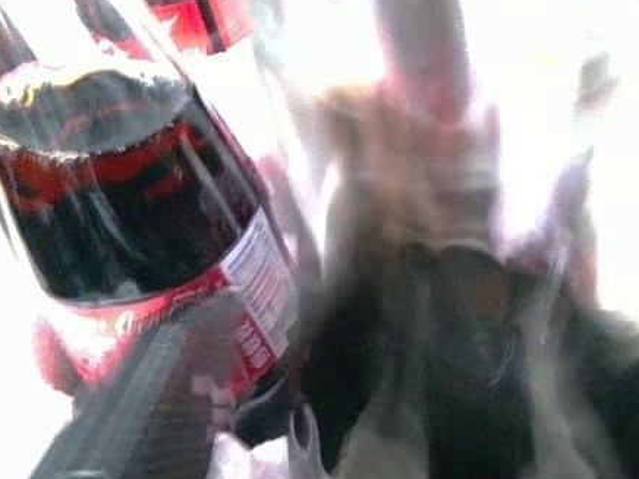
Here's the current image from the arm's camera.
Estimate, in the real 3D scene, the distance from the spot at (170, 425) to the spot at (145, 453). 0.7 centimetres.
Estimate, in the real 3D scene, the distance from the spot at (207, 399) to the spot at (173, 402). 1.2 centimetres.
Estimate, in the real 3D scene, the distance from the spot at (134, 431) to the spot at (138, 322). 6.9 centimetres.
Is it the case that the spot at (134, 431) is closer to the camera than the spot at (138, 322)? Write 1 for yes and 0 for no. 1
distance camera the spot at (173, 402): 6.6 centimetres.
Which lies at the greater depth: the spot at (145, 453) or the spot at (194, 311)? The spot at (194, 311).
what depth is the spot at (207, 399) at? 7.7 centimetres.
